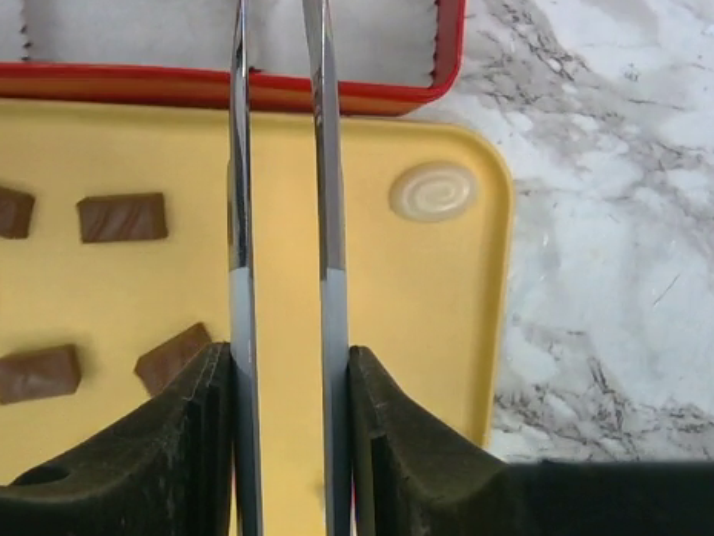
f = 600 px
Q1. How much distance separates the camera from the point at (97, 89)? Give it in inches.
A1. 8.9 in or so.

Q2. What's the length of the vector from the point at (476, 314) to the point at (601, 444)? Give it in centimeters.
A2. My estimate is 9.8 cm.

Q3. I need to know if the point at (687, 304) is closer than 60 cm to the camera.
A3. Yes

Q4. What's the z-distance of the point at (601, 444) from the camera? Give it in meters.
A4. It's about 0.311 m away.

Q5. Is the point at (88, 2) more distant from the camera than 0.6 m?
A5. No

